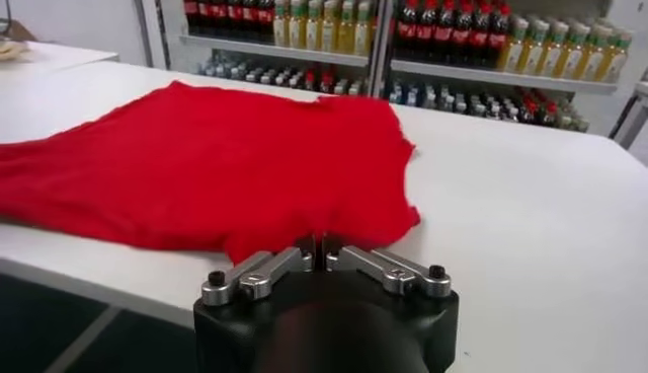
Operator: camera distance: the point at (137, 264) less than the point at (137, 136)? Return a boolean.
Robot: True
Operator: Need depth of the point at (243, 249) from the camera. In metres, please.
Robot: Approximately 0.310 m.
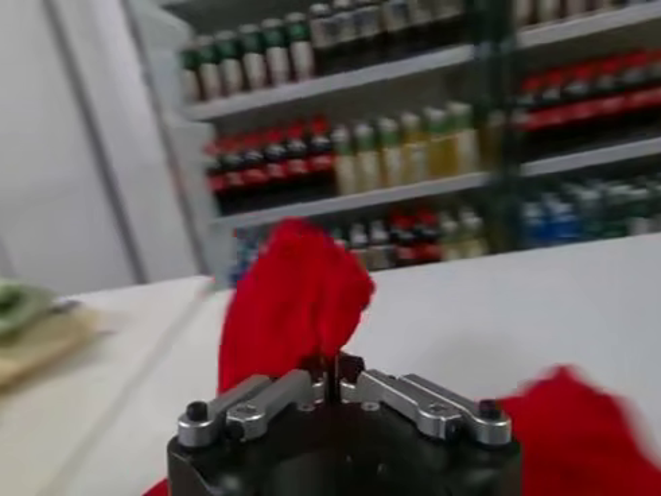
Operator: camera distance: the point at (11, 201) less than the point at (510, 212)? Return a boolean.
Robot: False
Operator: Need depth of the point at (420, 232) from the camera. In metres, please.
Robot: Approximately 1.451 m.
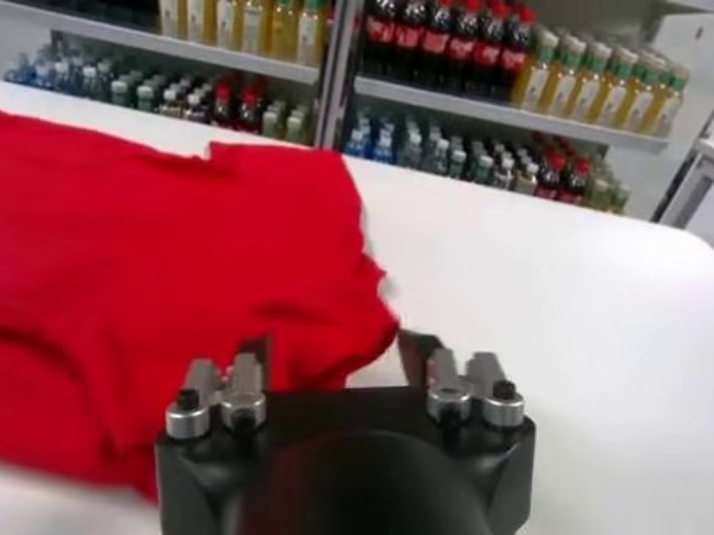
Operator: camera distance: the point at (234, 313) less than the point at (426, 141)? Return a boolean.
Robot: True
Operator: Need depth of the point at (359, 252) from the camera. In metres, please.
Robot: Approximately 0.384 m.
